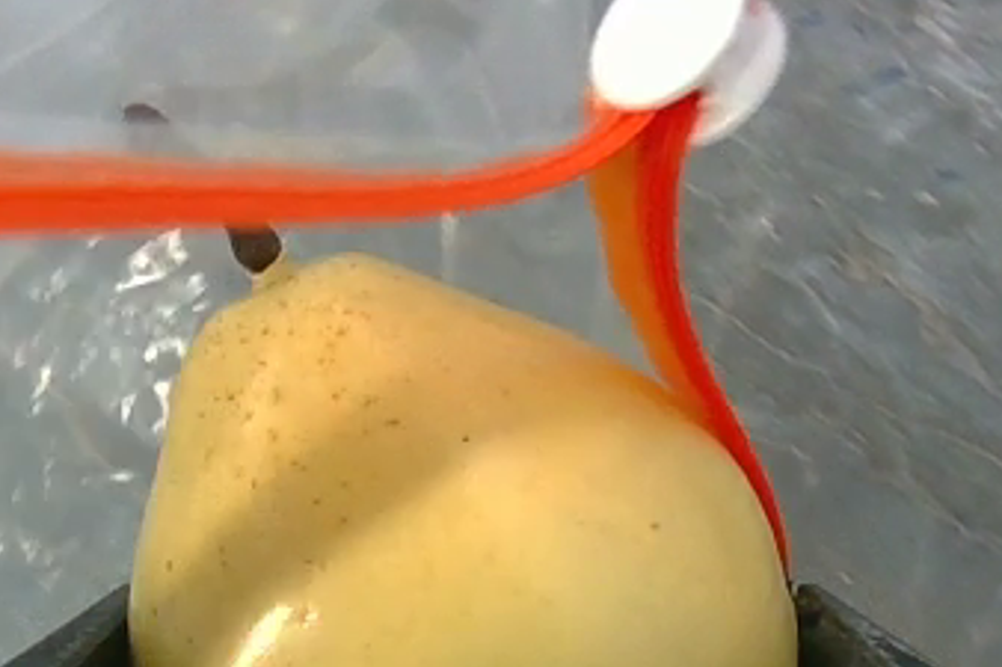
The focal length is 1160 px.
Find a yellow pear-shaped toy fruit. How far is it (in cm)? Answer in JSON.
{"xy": [466, 635], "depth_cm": 10.3}
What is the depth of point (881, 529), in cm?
26.4
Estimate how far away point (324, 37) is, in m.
0.377
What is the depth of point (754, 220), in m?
0.294
